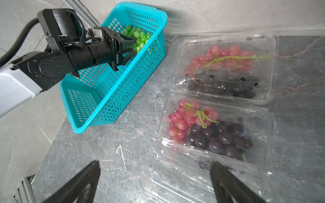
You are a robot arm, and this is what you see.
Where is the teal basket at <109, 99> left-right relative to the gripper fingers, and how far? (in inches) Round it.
5 in to the left
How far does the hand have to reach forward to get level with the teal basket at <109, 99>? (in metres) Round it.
Approximately 0.19 m
